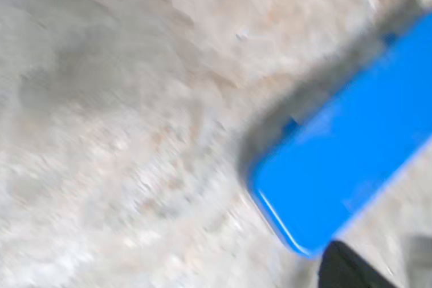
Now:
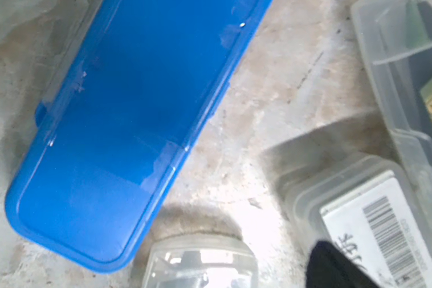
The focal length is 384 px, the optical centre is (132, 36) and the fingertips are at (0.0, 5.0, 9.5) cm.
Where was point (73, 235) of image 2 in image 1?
[288, 217]
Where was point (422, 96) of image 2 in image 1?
out of view
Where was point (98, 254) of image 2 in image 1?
[299, 238]
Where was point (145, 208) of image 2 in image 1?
[335, 228]
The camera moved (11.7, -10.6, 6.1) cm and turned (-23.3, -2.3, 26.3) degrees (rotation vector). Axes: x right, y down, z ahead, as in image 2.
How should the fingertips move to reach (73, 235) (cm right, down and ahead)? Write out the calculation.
In image 1: (288, 217)
Lens distortion: small
With the camera's turn undone = (288, 217) rotated by (23.3, 2.3, -26.3) degrees = (323, -29)
Parallax in y = -29 - 235 = -264 px
Pixels from centre = -29 - 36 = -65 px
Depth = (focal length * move down - pixels from centre * move ahead) / parallax = (384 * (-10.6) - (-65) * 6.1) / (-264) = (-4070.4 - (-396.5)) / (-264) = -3673.9 / (-264) = 13.9 cm
Right of the camera ~ -2.1 cm
Down from the camera ~ 6.7 cm
From the fingertips = (right, down, depth) - fingertips = (-2.1, 6.7, 13.9) - (0.0, 5.0, 9.5) = (-2.1, 1.7, 4.4) cm
Would closing now pinch that exact spot? no
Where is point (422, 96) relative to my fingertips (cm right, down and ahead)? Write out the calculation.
In image 1: out of view, so can't triangulate
Depth by eye ~ 13.8 cm
Right of the camera ~ 10.4 cm
Down from the camera ~ 2.0 cm
From the fingertips = (right, down, depth) - fingertips = (10.4, 2.0, 13.8) - (0.0, 5.0, 9.5) = (10.4, -3.0, 4.3) cm
Would closing now pinch that exact spot? no
